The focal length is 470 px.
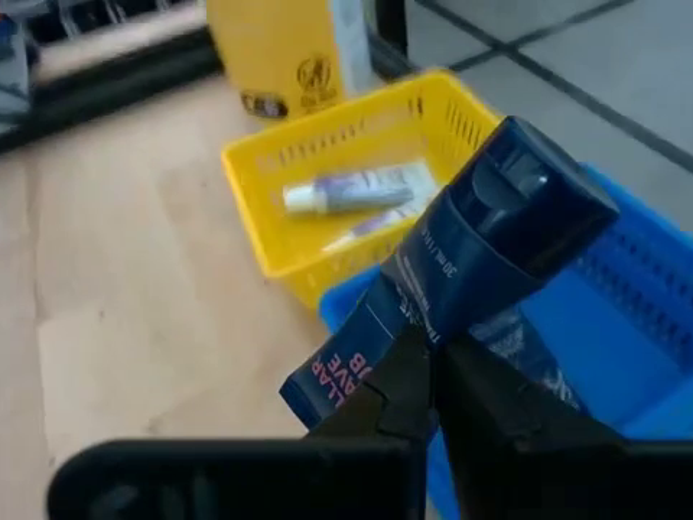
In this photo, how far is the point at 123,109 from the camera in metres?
0.44

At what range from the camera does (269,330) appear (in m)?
0.27

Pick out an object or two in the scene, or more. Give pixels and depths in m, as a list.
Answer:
- adjacent yellow bin (350, 152): 0.311 m
- dark blue tube (474, 260): 0.090 m
- blue bin (669, 312): 0.204 m

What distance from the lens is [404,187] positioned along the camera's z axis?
302mm

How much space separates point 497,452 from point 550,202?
0.04m

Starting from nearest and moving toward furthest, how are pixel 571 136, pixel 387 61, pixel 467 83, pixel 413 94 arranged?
pixel 413 94, pixel 387 61, pixel 571 136, pixel 467 83

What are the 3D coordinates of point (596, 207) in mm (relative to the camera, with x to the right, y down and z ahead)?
(45, -9, 80)

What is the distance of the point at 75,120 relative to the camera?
434mm

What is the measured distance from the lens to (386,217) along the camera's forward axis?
0.29 m

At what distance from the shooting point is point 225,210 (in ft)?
1.10

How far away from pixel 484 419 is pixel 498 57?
6.944 ft

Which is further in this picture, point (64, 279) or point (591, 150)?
point (591, 150)

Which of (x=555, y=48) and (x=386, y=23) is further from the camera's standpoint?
(x=555, y=48)

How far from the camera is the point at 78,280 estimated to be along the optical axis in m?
0.32

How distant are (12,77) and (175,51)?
14.5 centimetres

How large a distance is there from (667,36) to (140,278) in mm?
2252

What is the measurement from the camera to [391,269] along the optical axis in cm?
10.9

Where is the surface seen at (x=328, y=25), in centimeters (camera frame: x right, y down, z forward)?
(-1.1, -14.7, 29.5)
